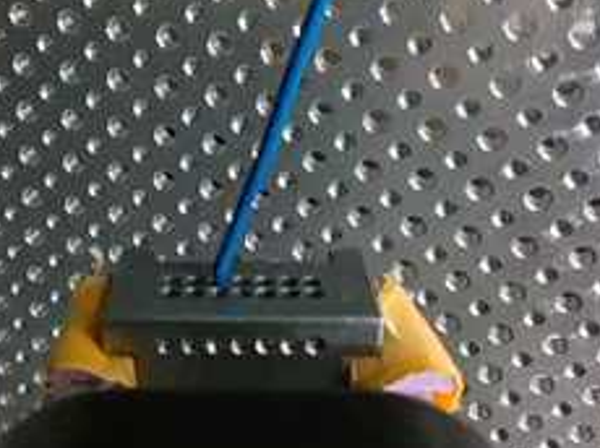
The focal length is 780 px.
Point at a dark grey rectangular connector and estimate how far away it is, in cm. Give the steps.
Position in the image: (262, 334)
Edges: (105, 319), (379, 319)
Apparent span = 379 - 105 = 274 px
Actual span: about 4.0 cm
Depth = focal length * actual span / apparent span = 780 * 4.0 / 274 = 11.4 cm
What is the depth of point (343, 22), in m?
0.272
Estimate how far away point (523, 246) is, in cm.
29.3
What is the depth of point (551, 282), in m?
0.295
